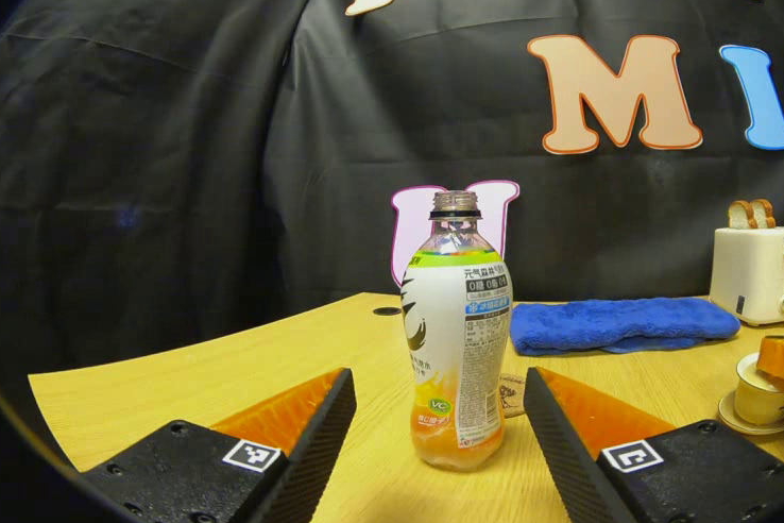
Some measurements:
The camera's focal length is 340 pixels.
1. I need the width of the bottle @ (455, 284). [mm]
Around 51 mm.
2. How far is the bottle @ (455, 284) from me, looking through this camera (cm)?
Around 15.2 cm.
